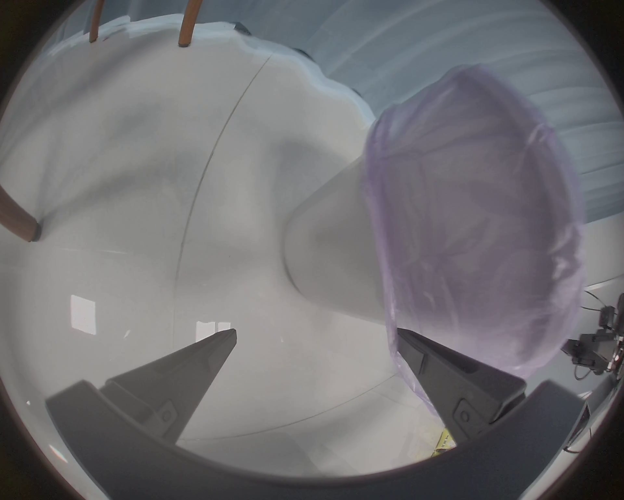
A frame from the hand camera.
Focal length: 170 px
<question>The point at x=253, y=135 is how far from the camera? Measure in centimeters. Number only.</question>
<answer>20.6</answer>
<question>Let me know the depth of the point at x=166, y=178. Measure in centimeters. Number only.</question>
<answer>14.0</answer>
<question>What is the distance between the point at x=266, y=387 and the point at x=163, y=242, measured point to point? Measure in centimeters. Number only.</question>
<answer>20.6</answer>
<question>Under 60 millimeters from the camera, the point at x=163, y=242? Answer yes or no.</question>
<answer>No.</answer>
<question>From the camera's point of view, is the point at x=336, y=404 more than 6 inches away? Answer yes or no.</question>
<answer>Yes.</answer>
